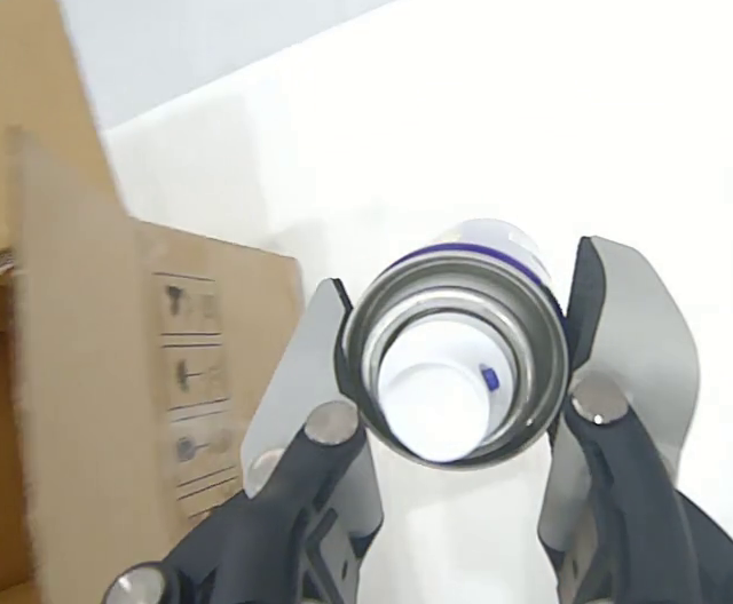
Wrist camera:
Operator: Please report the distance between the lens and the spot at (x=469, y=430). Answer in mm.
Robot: about 89 mm
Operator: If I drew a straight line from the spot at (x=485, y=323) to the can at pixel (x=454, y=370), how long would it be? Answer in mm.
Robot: about 10 mm
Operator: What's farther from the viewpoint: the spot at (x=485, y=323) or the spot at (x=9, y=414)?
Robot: the spot at (x=9, y=414)
